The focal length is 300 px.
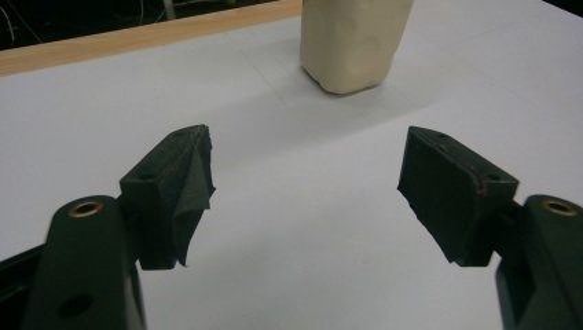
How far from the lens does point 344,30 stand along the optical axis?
0.25 m

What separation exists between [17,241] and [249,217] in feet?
0.50

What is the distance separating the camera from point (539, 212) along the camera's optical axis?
2.67 inches

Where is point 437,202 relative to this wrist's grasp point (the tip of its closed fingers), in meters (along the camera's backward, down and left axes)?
(0.017, 0.016, -0.040)

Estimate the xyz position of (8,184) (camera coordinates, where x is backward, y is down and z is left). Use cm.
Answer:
(-22.4, 1.5, 21.4)

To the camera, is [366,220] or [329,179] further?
[329,179]

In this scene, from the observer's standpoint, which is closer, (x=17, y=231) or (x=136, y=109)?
(x=17, y=231)

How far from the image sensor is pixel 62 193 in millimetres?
222

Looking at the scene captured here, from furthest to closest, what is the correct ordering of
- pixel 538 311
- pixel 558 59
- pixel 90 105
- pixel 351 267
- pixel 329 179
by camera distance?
pixel 558 59 → pixel 90 105 → pixel 329 179 → pixel 351 267 → pixel 538 311

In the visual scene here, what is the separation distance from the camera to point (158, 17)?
1.66 m

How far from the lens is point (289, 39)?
1.257 ft

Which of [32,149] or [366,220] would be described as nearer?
[366,220]

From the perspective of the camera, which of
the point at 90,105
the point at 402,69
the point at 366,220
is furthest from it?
the point at 402,69

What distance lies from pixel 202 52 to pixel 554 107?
40.0cm

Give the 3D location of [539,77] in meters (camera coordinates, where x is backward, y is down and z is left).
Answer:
(-0.359, -0.106, -0.301)

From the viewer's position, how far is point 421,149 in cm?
9.7

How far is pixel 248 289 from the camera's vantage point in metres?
0.19

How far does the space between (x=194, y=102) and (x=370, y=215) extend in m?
0.20

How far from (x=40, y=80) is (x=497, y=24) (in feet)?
1.95

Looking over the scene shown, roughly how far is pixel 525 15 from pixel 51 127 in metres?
0.65

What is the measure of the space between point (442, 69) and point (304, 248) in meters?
0.29

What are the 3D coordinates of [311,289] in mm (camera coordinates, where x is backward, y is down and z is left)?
(-189, 79, -12)

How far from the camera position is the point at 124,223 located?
0.240ft

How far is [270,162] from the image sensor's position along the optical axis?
25.2cm

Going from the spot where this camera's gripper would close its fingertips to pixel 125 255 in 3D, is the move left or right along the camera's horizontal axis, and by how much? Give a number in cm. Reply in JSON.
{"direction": "left", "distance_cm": 3.8}

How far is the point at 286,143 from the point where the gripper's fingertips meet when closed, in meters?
0.16

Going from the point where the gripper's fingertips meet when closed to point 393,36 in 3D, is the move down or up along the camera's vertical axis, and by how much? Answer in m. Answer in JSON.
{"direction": "up", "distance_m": 0.115}
